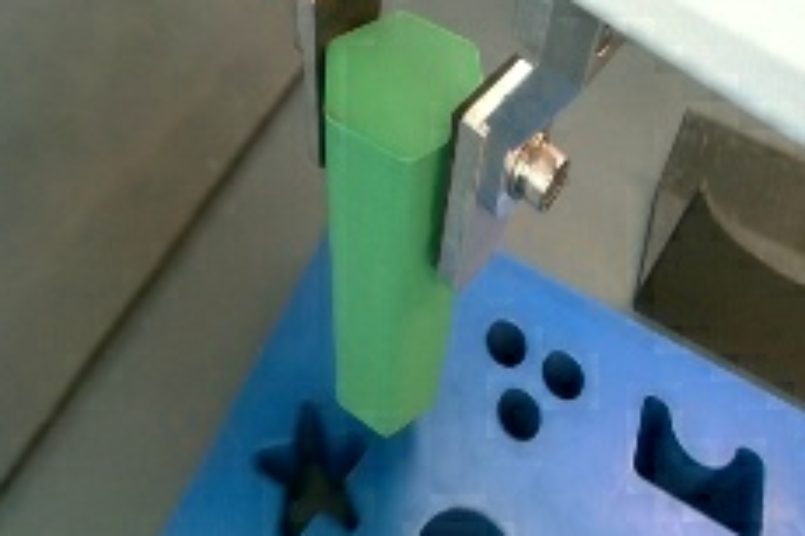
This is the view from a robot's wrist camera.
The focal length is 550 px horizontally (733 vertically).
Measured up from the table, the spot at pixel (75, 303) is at 2.4 centimeters.
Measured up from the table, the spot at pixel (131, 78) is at 6.7 centimeters.
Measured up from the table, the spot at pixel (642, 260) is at 0.0 centimeters.
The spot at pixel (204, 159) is 1.7 centimeters above the table.
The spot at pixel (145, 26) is 7.8 centimeters above the table.
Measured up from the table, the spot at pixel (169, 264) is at 0.0 centimeters.
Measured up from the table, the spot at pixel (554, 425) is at 4.9 centimeters.
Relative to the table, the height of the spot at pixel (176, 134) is 3.6 centimeters.
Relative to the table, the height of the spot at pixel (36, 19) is 10.5 centimeters.
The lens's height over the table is 26.0 centimeters.
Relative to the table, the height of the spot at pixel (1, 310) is 4.3 centimeters.
